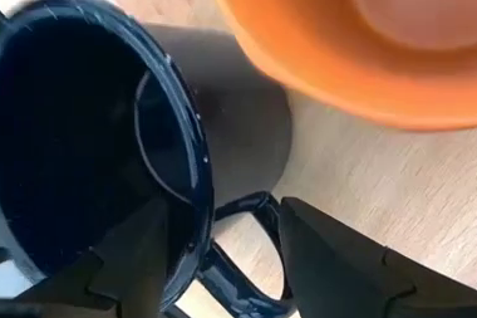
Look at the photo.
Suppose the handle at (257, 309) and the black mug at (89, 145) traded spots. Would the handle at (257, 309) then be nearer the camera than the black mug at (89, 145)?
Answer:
no
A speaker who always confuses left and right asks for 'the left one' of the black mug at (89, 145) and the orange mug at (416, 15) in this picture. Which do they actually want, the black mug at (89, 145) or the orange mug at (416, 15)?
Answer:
the orange mug
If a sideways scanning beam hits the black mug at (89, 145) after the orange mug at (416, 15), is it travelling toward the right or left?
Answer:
left
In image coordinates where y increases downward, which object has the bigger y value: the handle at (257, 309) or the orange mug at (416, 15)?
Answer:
the handle
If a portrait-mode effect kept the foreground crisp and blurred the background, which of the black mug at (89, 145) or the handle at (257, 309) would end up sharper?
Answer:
the handle
